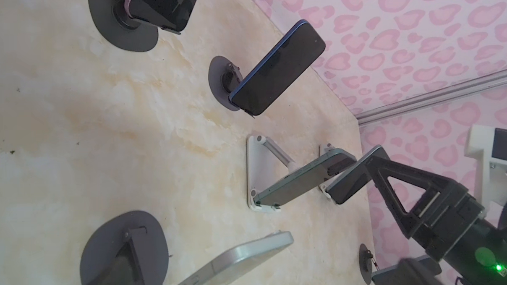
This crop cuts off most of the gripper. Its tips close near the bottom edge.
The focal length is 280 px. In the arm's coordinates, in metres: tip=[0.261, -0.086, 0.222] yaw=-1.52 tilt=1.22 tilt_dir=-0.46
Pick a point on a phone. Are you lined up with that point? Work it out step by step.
Phone: at (301, 45)
Spot straight below the gripper: (25, 279)
Gap right in the picture ≈ 0.187 m
Gap up in the picture ≈ 0.256 m
Picture right, in the arm's axes = (cos(yaw), sin(yaw)) = (cos(-1.52), sin(-1.52)) = (0.051, -0.999)
Picture up, in the arm's axes = (-sin(yaw), cos(yaw)) = (0.999, 0.051)
Move = gap right × picture right + gap up × picture up = 0.187 × (0.051, -0.999) + 0.256 × (0.999, 0.051) = (0.265, -0.174) m
Target = tip + move = (0.261, -0.086) + (0.265, -0.174) = (0.526, -0.260) m
Distance to move = √(0.265² + (-0.174)²) = 0.317 m
Lined up (within 0.02 m)? 0.317 ≥ 0.02, so no
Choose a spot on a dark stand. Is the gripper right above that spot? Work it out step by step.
Dark stand: at (131, 33)
Spot straight below the gripper: (25, 279)
Gap right in the picture ≈ 0.026 m
Gap up in the picture ≈ 0.238 m
Picture right, in the arm's axes = (cos(yaw), sin(yaw)) = (cos(-1.52), sin(-1.52)) = (0.051, -0.999)
Picture up, in the arm's axes = (-sin(yaw), cos(yaw)) = (0.999, 0.051)
Move = gap right × picture right + gap up × picture up = 0.026 × (0.051, -0.999) + 0.238 × (0.999, 0.051) = (0.239, -0.014) m
Target = tip + move = (0.261, -0.086) + (0.239, -0.014) = (0.500, -0.100) m
Distance to move = √(0.239² + (-0.014)²) = 0.239 m
Lined up (within 0.02 m)? 0.239 ≥ 0.02, so no
